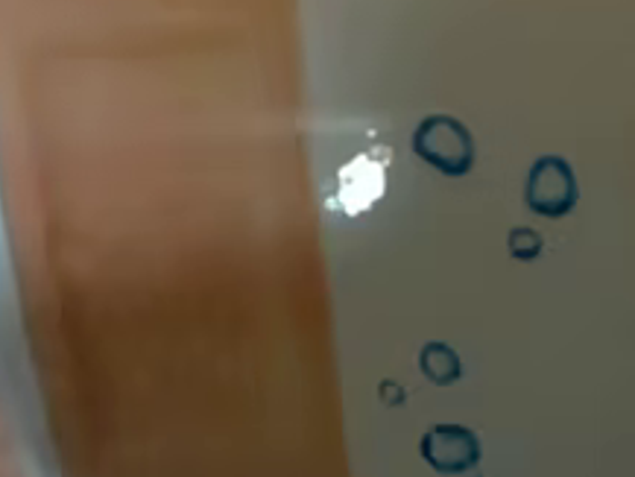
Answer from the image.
Compute the depth of pixel (551, 472) in camera coordinates. Answer in centimeters. Format: JSON
Answer: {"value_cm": 6.2}
Compute the depth of pixel (182, 51) in camera coordinates. Answer in centimeters. Format: JSON
Answer: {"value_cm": 5.5}
Compute the depth of pixel (440, 279) in camera coordinates. Answer in centimeters. Format: JSON
Answer: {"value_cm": 5.7}
Compute the depth of pixel (86, 414) in camera coordinates. Answer in centimeters. Format: JSON
Answer: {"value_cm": 6.8}
Compute the depth of pixel (507, 387) in camera coordinates. Answer in centimeters. Format: JSON
Answer: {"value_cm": 6.0}
Compute the depth of pixel (215, 405) in camera coordinates. Answer in centimeters. Format: JSON
Answer: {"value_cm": 6.5}
Distance of pixel (627, 156) from camera < 12 centimeters? Format: JSON
Answer: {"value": true}
If you measured straight from pixel (627, 156) to pixel (507, 387) with a ruler, what would you get? Answer in centimeters. Format: JSON
Answer: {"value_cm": 1.7}
